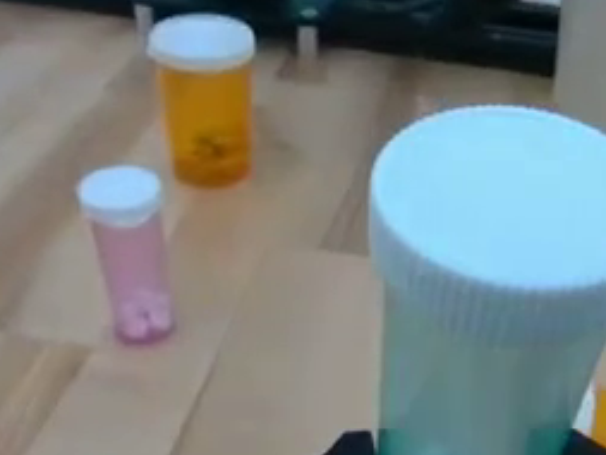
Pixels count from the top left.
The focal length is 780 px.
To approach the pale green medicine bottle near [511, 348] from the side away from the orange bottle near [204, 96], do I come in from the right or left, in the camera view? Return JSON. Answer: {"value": "right"}
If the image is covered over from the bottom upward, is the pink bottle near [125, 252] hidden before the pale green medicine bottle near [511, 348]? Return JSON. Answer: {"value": "no"}
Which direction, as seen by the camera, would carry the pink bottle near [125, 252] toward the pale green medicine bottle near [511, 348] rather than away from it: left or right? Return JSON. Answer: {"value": "right"}
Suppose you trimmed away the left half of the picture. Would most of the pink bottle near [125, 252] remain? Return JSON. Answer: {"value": "no"}
